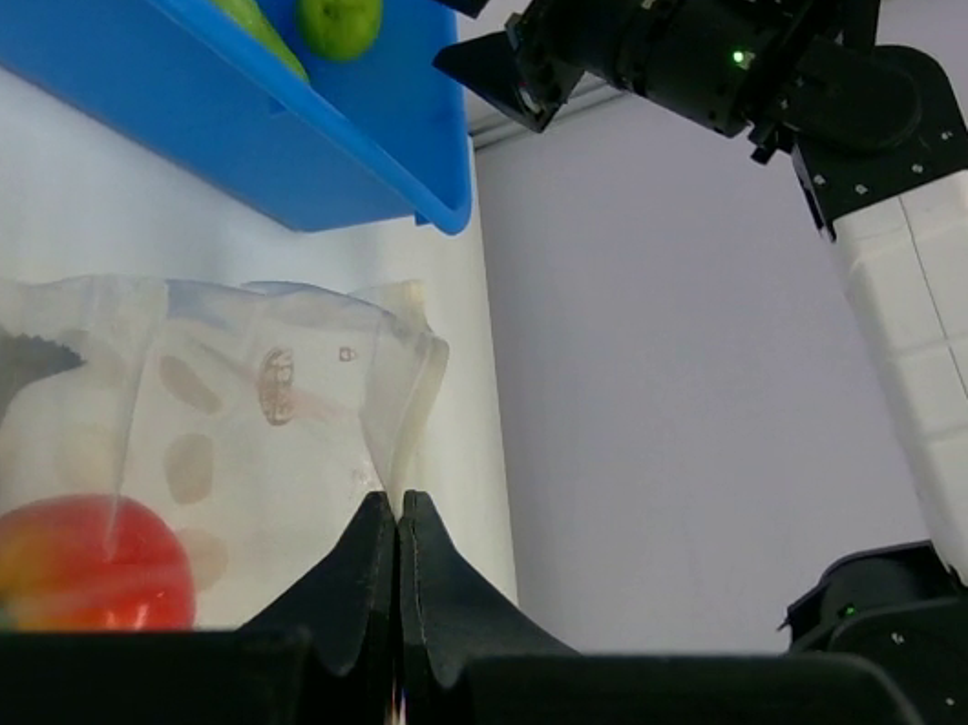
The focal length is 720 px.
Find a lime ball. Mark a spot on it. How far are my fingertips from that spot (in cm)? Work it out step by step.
Where the fingertips would meet: pixel (397, 511), depth ≈ 14.9 cm
Lime ball: pixel (340, 11), depth ≈ 51.7 cm
Ahead = object depth − fingertip depth = 51.7 − 14.9 = 36.8 cm
Right of the fingertips ≈ -3.9 cm
Down from the fingertips ≈ -31.7 cm
Total distance = √(ahead² + right² + down²) = √(36.8² + (-3.9)² + (-31.7)²) = 48.7 cm
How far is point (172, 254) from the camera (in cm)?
42.6
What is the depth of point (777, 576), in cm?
69.3
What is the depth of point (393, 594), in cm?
9.5
